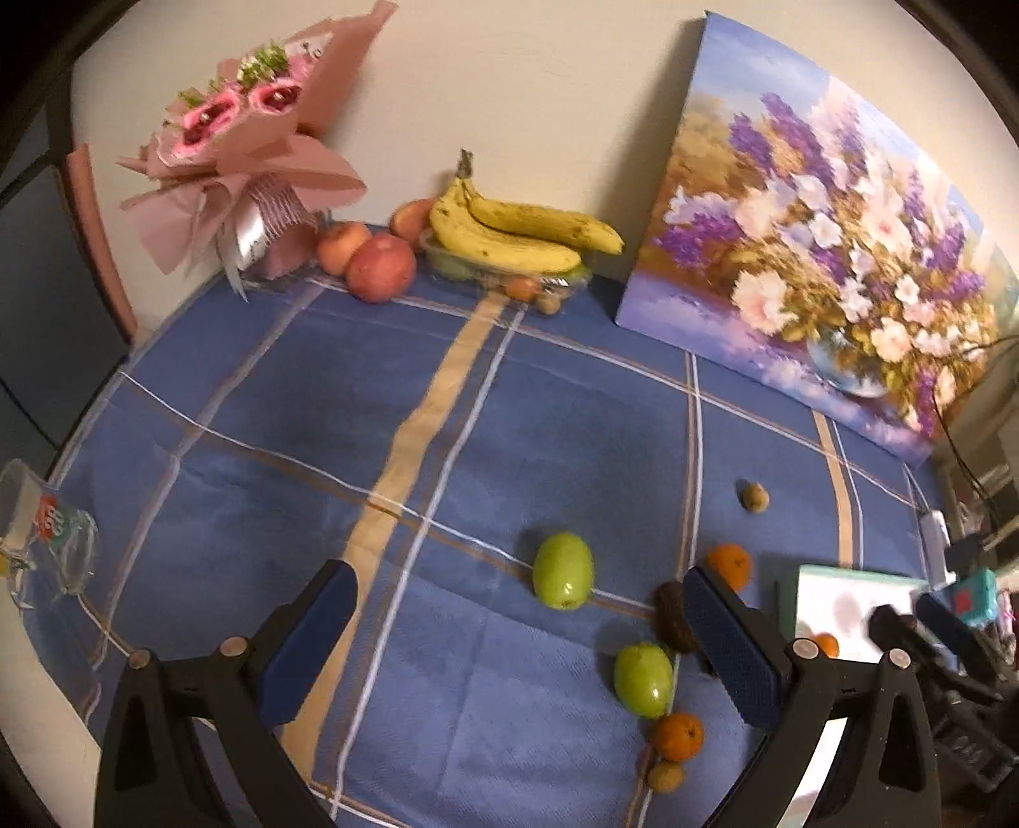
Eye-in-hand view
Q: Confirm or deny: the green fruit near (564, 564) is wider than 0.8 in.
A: yes
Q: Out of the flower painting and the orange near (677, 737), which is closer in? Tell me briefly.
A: That would be the orange.
